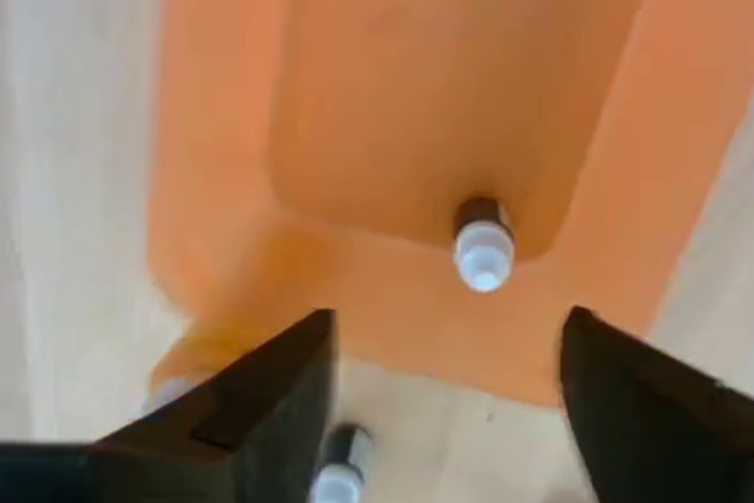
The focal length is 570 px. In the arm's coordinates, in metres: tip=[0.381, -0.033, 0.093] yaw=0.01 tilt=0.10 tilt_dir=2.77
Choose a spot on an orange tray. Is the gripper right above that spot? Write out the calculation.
Orange tray: at (422, 62)
Where the gripper would land: (441, 208)
Offset right in the picture ≈ -0.008 m
Offset up in the picture ≈ 0.049 m
Picture right, in the arm's axes = (cos(yaw), sin(yaw)) = (cos(0.01), sin(0.01)) = (1.000, 0.010)
Picture up, in the arm's axes = (-sin(yaw), cos(yaw)) = (-0.010, 1.000)
Move = offset right * picture right + offset up * picture up = -0.008 * (1.000, 0.010) + 0.049 * (-0.010, 1.000) = (-0.008, 0.049) m
Goal = tip + move = (0.381, -0.033) + (-0.008, 0.049) = (0.373, 0.016) m
Length of the move = sqrt((-0.008)^2 + 0.049^2) = 0.050 m
Lined up (within 0.02 m)? 0.050 >= 0.02, so no
